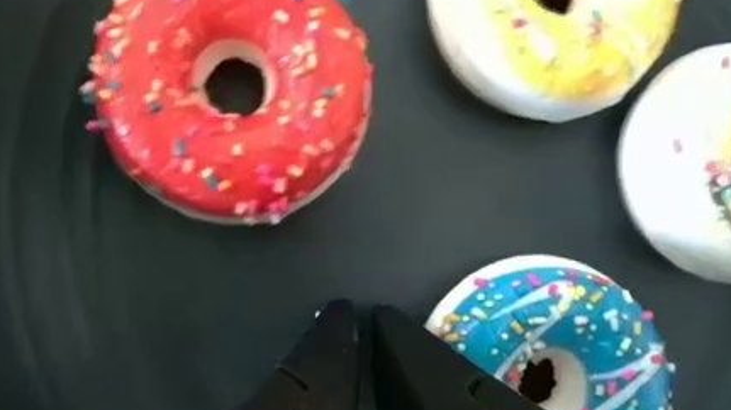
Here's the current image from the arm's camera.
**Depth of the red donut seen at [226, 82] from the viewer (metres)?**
approximately 0.101 m

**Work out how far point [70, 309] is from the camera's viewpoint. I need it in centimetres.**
approximately 9.2 cm

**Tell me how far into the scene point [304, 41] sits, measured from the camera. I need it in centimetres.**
approximately 9.3 cm

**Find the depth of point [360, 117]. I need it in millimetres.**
approximately 96 mm

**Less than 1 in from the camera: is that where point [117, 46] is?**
no

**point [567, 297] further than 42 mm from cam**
yes

